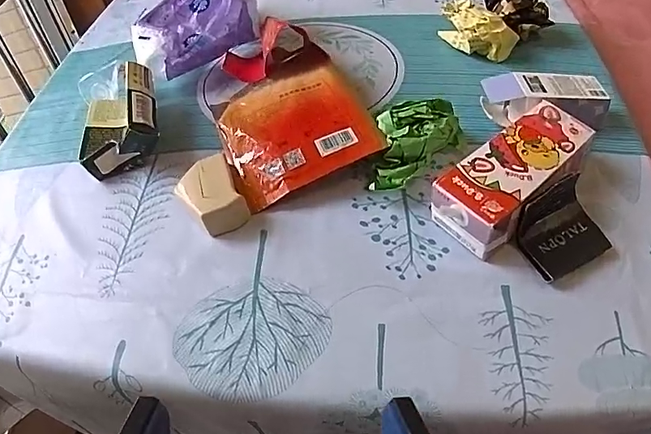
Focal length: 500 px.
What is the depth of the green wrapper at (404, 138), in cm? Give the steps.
True size ~ 5.2 cm
Edges: (384, 110), (426, 168)
Size in pixels = sqrt((426 - 384)**2 + (168 - 110)**2) = 72 px
Depth = focal length * true size / size in pixels = 500 * 5.2 / 72 = 36.1 cm
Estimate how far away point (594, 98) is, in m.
0.337
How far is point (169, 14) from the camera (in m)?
0.462
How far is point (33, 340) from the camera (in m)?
0.339
